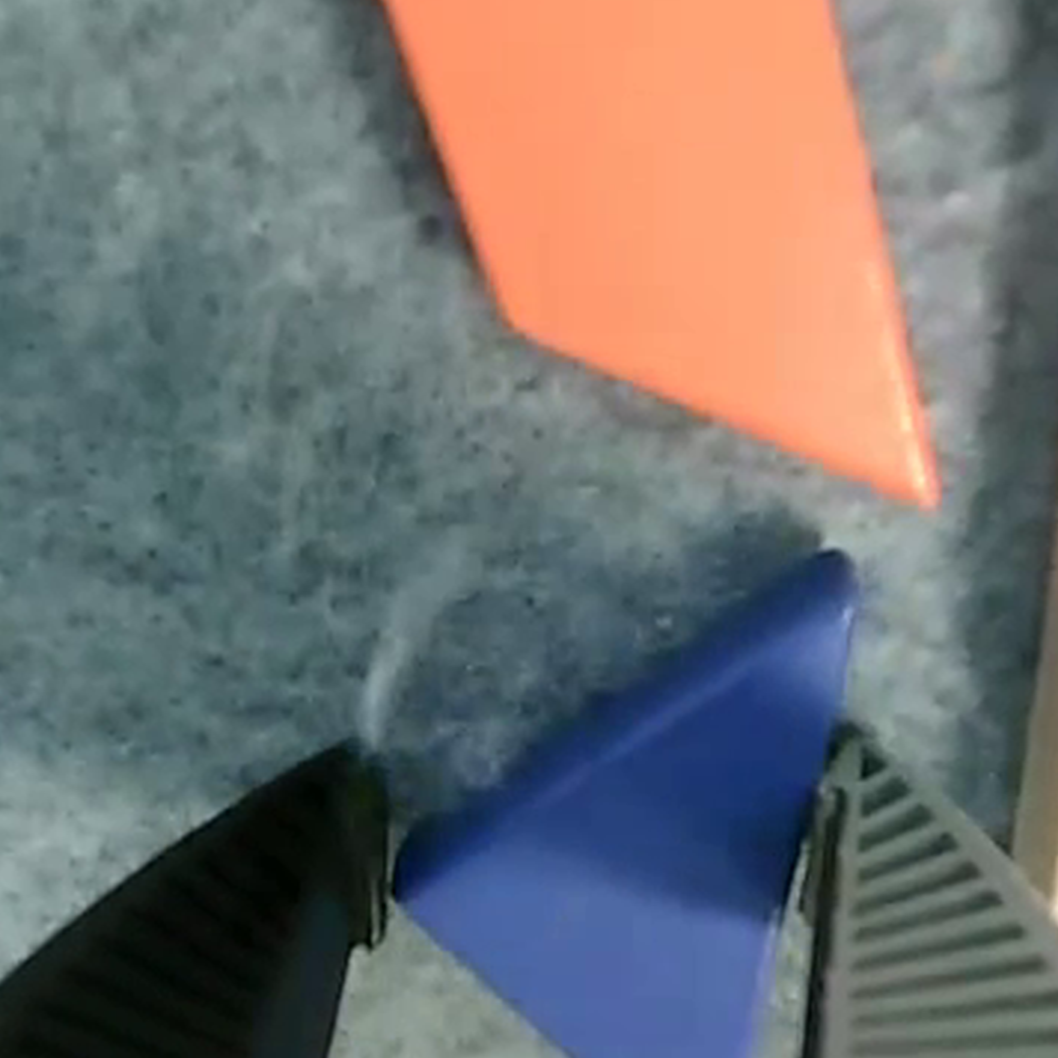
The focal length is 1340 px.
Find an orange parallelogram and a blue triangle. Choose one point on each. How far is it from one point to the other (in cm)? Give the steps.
Orange parallelogram: pixel (616, 34), depth ≈ 8.3 cm
Blue triangle: pixel (610, 884), depth ≈ 11.5 cm
Offset in the image plane ≈ 6.0 cm
Depth offset = 11.5 - 8.3 = 3.2 cm
Total distance = √(offset in the image plane² + depth offset²) = √(6.0² + 3.2²) = 6.8 cm
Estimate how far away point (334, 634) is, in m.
0.11
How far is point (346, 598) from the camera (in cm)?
11.1
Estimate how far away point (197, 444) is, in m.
0.10
